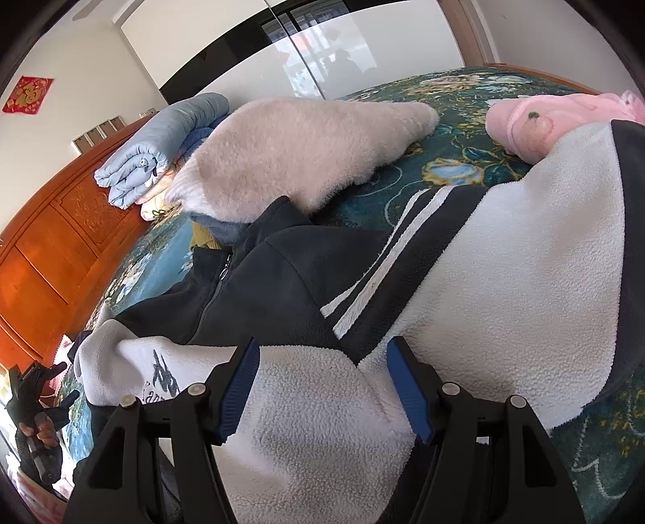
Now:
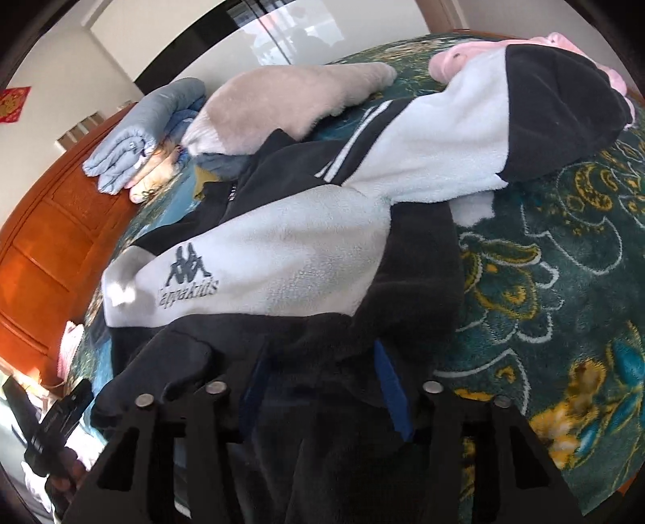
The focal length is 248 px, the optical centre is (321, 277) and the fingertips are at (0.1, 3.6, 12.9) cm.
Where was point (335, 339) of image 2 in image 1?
out of view
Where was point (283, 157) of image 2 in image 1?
[284, 246]
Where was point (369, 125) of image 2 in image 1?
[412, 242]
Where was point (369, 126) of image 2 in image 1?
[412, 243]
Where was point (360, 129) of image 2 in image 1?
[399, 248]
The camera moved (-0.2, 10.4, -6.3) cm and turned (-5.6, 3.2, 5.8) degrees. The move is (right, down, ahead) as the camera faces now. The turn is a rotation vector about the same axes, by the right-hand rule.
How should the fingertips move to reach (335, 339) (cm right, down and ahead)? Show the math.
Same point in image 1: out of view, so can't triangulate
Estimated depth: about 12.0 cm
Right of the camera = (x - centre x) * depth / focal length = (335 - 321) * 12.0 / 248 = 0.7 cm
Down from the camera = (y - centre y) * depth / focal length = (339 - 277) * 12.0 / 248 = 3.0 cm
From the fingertips = (right, down, depth) - fingertips = (0.7, 3.0, 12.0) - (0.1, 3.6, 12.9) = (0.6, -0.6, -0.9) cm
If I closed now, would that point be between the fingertips? yes
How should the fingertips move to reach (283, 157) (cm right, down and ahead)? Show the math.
Same point in image 1: (284, 246)
Lens distortion: too large to triangulate
Estimated depth: about 27.4 cm
Right of the camera: about -4.7 cm
Down from the camera: about -14.5 cm
From the fingertips = (right, down, depth) - fingertips = (-4.7, -14.5, 27.4) - (0.1, 3.6, 12.9) = (-4.8, -18.1, 14.5) cm
If I closed now, would that point be between the fingertips? no
